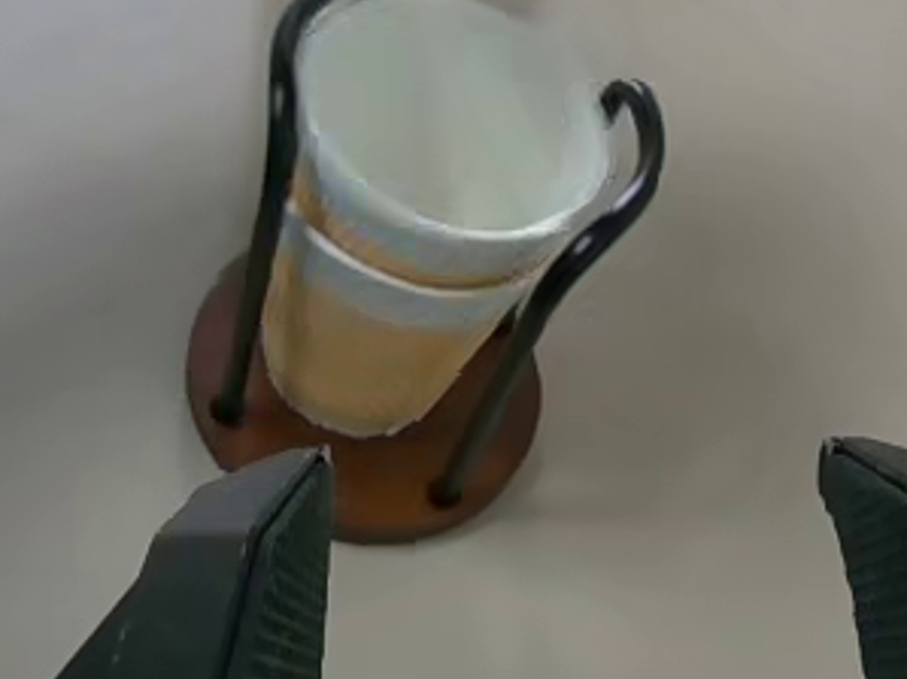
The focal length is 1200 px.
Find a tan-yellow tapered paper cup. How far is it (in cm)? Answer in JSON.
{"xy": [365, 347], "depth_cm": 29.2}
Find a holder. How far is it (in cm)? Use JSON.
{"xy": [414, 483], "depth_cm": 33.8}
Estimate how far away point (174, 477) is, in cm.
32.5
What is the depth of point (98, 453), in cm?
32.3
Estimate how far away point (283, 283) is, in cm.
29.3
